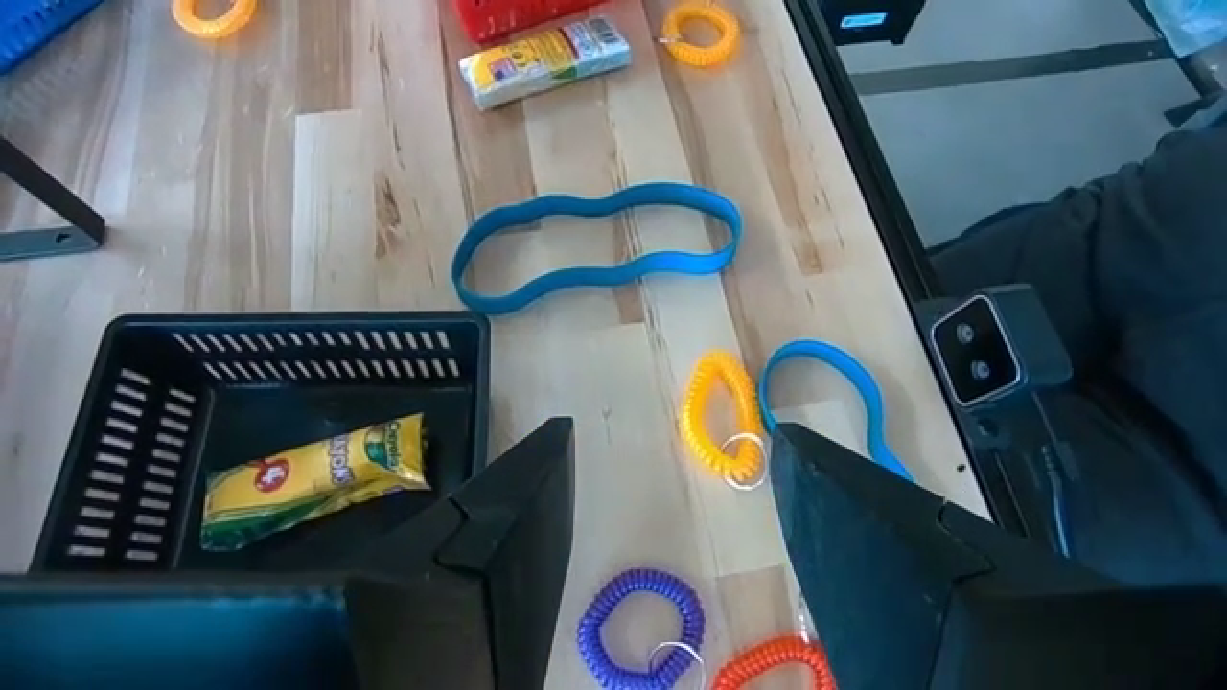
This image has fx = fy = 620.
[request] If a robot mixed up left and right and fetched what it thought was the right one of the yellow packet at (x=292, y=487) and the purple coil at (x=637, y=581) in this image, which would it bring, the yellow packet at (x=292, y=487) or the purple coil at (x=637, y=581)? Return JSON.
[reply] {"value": "the yellow packet"}
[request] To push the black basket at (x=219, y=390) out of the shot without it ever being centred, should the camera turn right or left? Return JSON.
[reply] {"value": "right"}
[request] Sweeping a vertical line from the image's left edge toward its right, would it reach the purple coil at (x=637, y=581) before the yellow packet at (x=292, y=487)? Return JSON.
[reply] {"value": "no"}
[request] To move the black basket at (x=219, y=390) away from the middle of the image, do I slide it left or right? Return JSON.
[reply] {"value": "left"}
